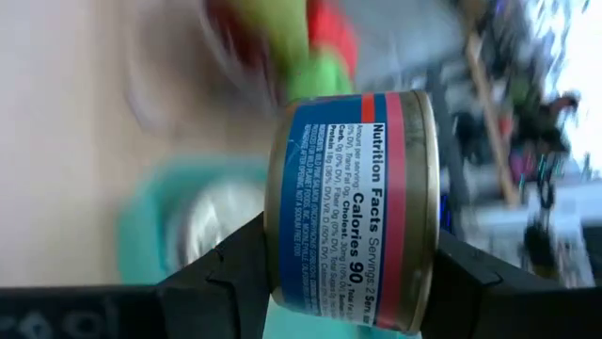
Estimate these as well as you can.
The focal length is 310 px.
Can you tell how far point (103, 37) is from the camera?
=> It's about 201 millimeters away.
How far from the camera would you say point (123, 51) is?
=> Point (123, 51) sits about 209 millimeters away.
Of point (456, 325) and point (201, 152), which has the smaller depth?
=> Point (456, 325) is the nearer one.
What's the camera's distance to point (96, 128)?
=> Roughly 186 millimeters.
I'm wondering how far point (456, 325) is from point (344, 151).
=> Around 47 millimeters, point to point.
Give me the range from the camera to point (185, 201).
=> It's roughly 222 millimeters from the lens.
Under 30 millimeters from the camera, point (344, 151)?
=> No
